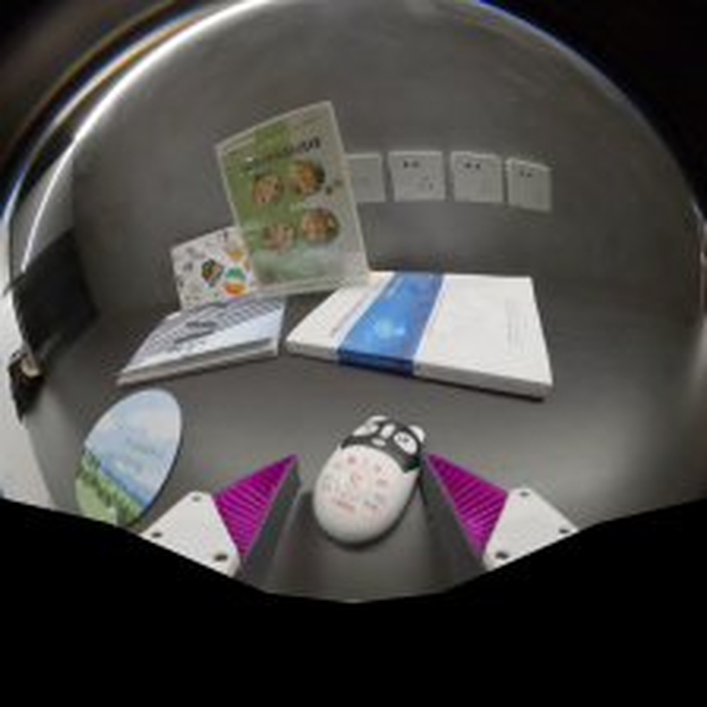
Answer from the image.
How far does the spot at column 329, row 146 lie from the point of view of this shot (mm)? Spell it out.
Answer:
three hundred fourteen millimetres
Would you say the smaller card located at column 209, row 269 lies more than 1000 millimetres from where the camera is?
Answer:
no
i need the depth for the grey table located at column 585, row 317
Measure in mm. Spell it out.
Answer:
three hundred twenty-four millimetres
Is the white-and-blue book located at column 433, row 329 more remote from the camera than the green-and-white leaflet located at column 288, row 181?
Answer:
no
distance camera the spot at column 557, row 364
Measure in mm. Spell it out.
Answer:
two hundred fifty-seven millimetres
Find the distance between the spot at column 475, row 329 and the camera. Measure in mm. Spell it out.
Answer:
two hundred ninety-two millimetres
What's the range from the camera to the spot at column 525, row 285 (mm)? Spell it out.
Answer:
three hundred forty-five millimetres
Next: the spot at column 203, row 411 or the spot at column 295, row 576, which is closer to the camera?
Answer:
the spot at column 295, row 576
